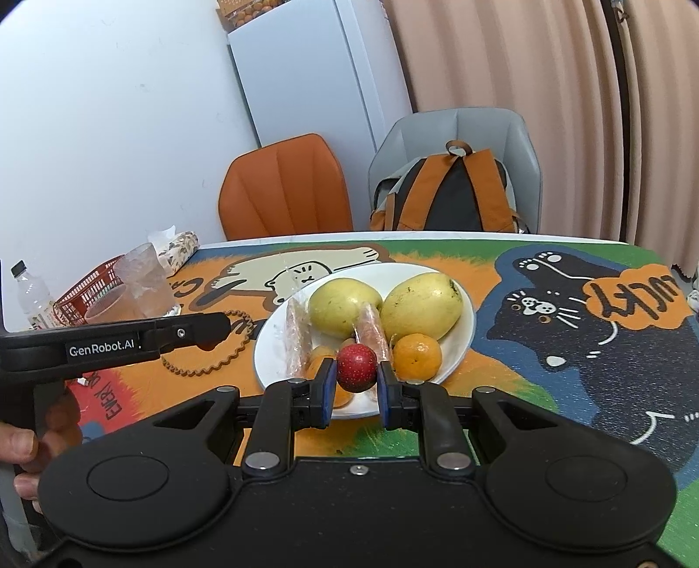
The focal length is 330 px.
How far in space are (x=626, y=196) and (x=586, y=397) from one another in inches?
58.25

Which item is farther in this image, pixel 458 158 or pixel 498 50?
pixel 498 50

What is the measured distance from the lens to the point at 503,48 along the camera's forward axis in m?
0.988

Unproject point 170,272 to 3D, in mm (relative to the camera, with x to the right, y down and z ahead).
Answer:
(-419, -33, 638)

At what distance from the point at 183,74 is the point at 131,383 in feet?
3.530

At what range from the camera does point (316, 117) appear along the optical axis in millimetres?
1061

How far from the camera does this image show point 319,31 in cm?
85.4

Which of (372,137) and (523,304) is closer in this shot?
(523,304)

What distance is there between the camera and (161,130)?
83.7 cm

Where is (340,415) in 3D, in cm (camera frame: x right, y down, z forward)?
(-1.3, 8.8, 21.3)

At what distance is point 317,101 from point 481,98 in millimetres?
727

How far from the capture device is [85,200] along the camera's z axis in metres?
0.646

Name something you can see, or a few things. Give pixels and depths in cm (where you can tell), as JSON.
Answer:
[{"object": "backpack", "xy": [449, 197], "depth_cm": 69.4}, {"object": "red basket", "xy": [91, 284], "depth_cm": 55.7}, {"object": "bottle", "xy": [32, 297]}]

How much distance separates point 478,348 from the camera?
0.935ft

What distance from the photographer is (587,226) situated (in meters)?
1.275

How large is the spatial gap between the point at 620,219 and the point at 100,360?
1727mm

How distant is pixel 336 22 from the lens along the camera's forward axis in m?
0.820

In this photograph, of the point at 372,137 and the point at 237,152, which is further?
the point at 237,152
